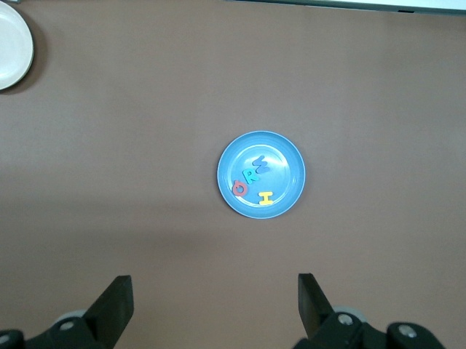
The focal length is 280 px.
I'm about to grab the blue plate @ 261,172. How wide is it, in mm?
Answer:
196 millimetres
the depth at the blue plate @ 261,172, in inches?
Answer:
25 inches
